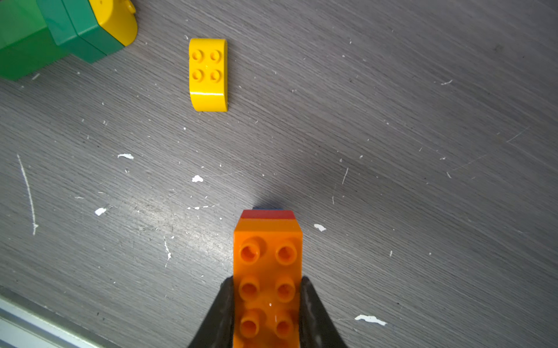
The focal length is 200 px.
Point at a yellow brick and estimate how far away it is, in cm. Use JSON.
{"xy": [208, 50], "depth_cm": 17.3}
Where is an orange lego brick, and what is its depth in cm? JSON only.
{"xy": [268, 233], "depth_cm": 8.5}
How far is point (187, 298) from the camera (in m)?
0.205
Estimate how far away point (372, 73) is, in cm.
19.5
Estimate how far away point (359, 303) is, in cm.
20.8
